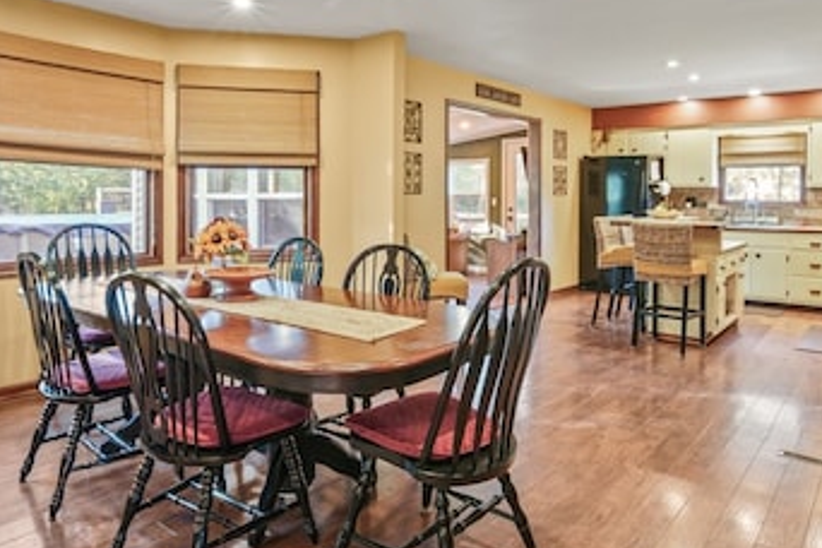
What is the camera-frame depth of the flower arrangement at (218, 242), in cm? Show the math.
Opposite edges: (193, 245), (249, 245)
True span across the line of sight: about 28.0 cm
Span in the image = 249 - 193 = 56 px
Focal length: about 620 px
Depth = focal length * true span / span in the image = 620 * 28.0 / 56 = 310.0 cm
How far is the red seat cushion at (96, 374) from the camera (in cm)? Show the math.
Opposite edges: (66, 373), (127, 373)
True span across the line of sight: about 25.5 cm
Span in the image = 127 - 66 = 61 px
Depth = focal length * true span / span in the image = 620 * 25.5 / 61 = 259.2 cm
